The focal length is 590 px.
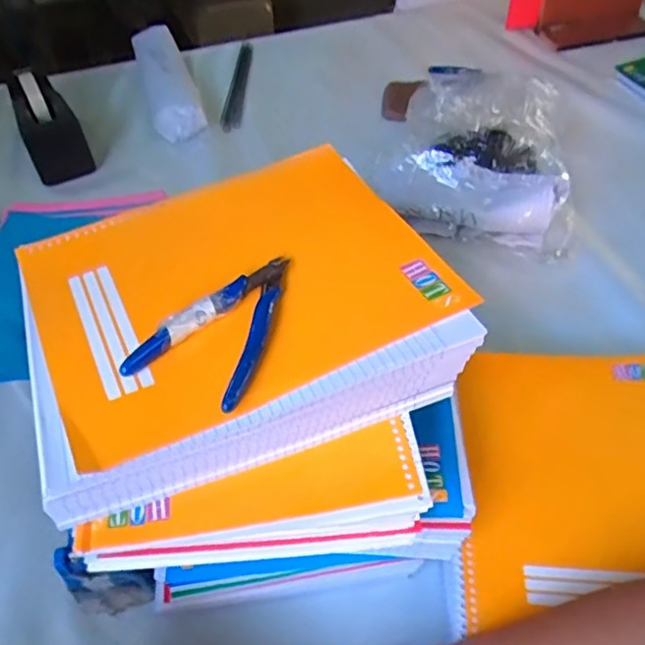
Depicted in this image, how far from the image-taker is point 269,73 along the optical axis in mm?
1038

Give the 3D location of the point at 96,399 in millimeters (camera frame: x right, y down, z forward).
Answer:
(-123, 42, 322)

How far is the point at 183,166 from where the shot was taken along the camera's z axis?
88.7cm

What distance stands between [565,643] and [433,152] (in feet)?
1.749

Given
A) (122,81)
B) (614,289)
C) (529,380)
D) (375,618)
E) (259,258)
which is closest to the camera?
(259,258)

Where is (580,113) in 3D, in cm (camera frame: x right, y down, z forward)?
(37.7, -30.5, 86.0)

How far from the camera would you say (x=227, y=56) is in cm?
107.2

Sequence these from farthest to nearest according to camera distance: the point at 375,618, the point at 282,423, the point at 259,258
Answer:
the point at 375,618 > the point at 259,258 > the point at 282,423

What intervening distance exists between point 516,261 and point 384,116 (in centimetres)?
36.4

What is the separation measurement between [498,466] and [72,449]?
1.320 feet

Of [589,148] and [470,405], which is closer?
[470,405]

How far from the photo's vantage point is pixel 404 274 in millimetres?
379

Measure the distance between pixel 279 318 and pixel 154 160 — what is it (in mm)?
625

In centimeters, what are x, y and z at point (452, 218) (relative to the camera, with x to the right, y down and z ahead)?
(15.8, -12.6, 71.4)

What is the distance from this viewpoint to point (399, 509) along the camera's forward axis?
0.341 metres

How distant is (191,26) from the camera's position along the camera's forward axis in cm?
247.6

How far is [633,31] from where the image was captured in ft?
3.474

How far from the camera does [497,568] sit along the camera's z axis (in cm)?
54.6

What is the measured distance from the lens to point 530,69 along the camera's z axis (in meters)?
1.054

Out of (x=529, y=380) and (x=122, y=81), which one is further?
(x=122, y=81)

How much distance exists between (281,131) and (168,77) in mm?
198

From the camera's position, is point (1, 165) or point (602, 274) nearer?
point (602, 274)

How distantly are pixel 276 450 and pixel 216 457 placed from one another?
1.56 inches
